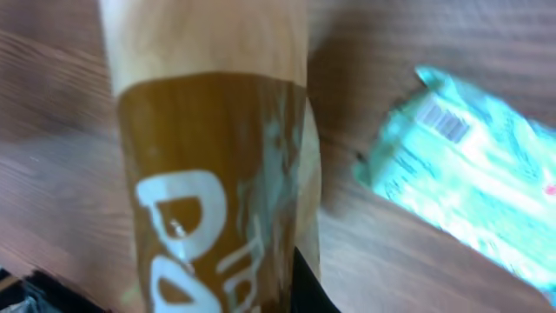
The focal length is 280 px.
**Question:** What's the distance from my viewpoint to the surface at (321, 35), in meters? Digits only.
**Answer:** 0.169

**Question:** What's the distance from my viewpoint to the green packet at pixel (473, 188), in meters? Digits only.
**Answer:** 0.168

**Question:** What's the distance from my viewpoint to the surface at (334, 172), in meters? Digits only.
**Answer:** 0.199

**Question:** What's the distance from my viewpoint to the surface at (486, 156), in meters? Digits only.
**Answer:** 0.160

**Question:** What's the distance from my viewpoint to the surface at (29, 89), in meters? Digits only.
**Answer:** 0.291

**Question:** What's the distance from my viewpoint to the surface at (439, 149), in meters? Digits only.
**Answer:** 0.168

